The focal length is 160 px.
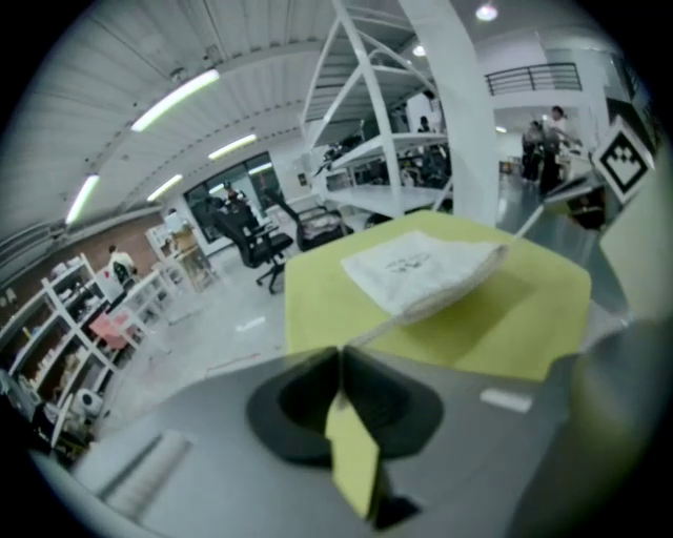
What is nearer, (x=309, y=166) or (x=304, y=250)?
(x=304, y=250)

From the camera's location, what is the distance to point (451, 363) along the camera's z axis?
0.495ft

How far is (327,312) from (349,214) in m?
2.861

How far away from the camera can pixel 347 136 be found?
5.819 feet

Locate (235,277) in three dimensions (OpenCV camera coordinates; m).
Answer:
(-1.733, 0.132, 2.413)

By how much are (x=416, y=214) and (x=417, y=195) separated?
0.649 metres

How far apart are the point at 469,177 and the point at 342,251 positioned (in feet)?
3.079

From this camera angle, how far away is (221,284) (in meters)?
2.363

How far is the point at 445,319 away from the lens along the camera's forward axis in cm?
20.1

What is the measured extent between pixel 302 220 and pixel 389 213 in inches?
24.67

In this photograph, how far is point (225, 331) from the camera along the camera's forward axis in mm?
1332

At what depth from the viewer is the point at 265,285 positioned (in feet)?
6.168

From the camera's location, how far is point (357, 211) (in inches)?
113.63

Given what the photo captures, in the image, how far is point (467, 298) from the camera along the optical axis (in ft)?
0.702

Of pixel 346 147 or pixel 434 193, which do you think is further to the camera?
pixel 346 147

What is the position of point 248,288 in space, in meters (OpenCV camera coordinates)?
(-1.180, 0.245, 1.944)

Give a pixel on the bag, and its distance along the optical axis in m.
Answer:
(421, 268), 0.287 m

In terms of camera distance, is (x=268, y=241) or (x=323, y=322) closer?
(x=323, y=322)
